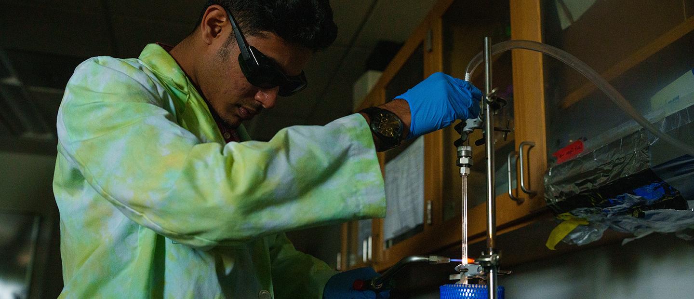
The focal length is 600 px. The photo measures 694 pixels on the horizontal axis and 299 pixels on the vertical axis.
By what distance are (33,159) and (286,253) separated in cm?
423

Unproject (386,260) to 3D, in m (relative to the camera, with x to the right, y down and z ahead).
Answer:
(0.14, 0.40, 2.14)

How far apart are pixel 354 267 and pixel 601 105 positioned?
1.65m

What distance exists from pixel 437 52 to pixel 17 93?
111 inches

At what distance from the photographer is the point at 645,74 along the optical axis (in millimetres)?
1061

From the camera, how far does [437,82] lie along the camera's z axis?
3.08 feet

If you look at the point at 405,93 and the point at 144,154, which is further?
the point at 405,93

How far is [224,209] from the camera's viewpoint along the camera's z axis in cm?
70

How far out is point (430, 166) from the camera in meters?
1.80

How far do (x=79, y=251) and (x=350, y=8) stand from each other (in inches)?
70.4

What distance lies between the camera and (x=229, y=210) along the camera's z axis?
2.31ft

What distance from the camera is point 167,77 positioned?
100cm

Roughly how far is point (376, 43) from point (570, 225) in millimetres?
1757

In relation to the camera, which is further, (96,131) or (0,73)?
(0,73)

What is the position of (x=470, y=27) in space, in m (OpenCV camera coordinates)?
(0.34, -0.34, 1.64)

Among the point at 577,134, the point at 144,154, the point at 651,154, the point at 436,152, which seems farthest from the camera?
the point at 436,152

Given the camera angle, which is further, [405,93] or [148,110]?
[405,93]

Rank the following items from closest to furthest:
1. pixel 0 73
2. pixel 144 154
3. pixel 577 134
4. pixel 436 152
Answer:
pixel 144 154, pixel 577 134, pixel 436 152, pixel 0 73

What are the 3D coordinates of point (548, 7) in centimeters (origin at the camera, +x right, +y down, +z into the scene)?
(43, -30, 127)

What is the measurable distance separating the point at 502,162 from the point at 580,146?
356 millimetres

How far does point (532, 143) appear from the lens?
1.23 metres

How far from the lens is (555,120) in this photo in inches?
48.3

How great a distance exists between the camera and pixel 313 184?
75 cm
